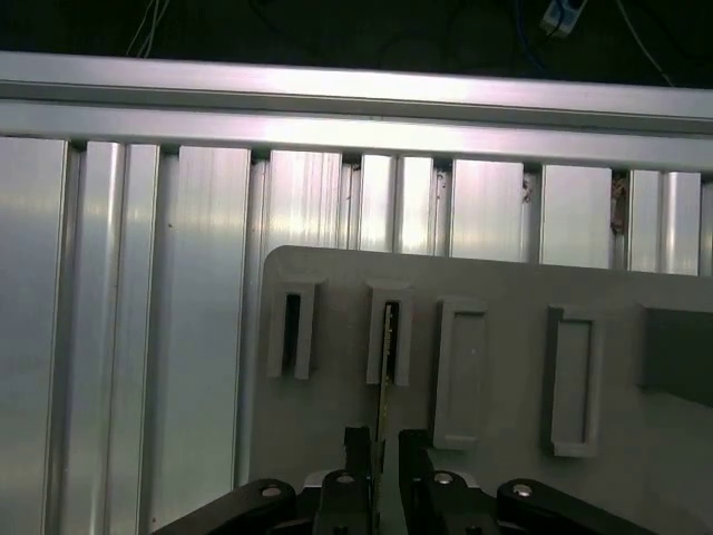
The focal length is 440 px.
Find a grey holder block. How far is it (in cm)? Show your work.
Location: (575, 329)
Edges: (568, 455), (577, 307)
Apparent size = sqrt((577 - 568)^2 + (455 - 307)^2) = 148 px
Actual size ≈ 5.8 cm
Depth = focal length * actual size / apparent size = 440 * 5.8 / 148 = 17.2 cm
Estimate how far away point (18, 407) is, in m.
0.19
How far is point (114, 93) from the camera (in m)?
0.19
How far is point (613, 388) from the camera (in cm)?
18.4
